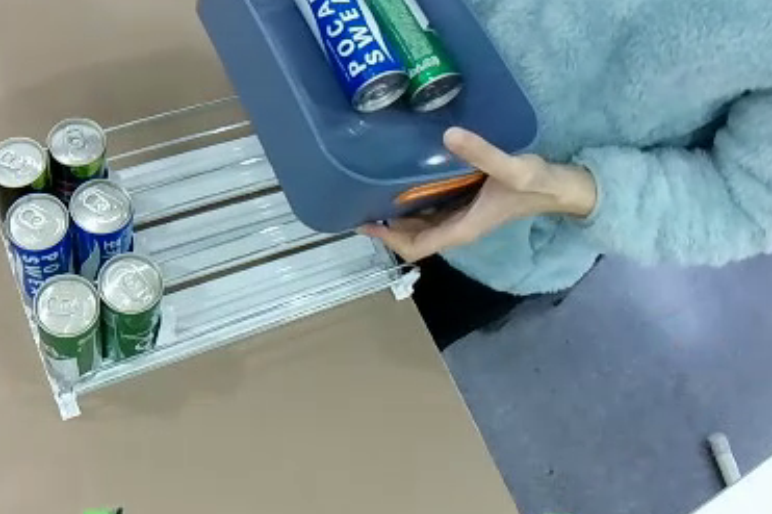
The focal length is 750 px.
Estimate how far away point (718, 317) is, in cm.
207.9
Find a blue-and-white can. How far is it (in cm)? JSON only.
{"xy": [100, 204], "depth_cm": 58.9}
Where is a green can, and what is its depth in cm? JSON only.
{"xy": [433, 75], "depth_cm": 57.2}
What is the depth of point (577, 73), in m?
0.574
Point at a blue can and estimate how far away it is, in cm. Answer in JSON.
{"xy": [373, 80], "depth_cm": 56.2}
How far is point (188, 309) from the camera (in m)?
0.721
